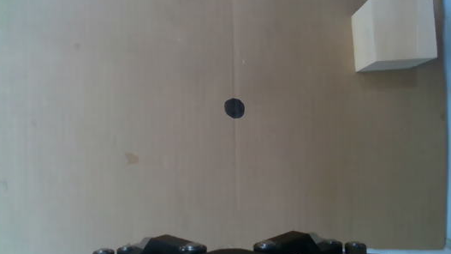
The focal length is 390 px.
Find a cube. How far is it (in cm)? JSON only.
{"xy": [393, 20], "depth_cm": 35.9}
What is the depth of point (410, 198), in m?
0.42
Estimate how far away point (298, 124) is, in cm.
41.5
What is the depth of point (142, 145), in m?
0.41
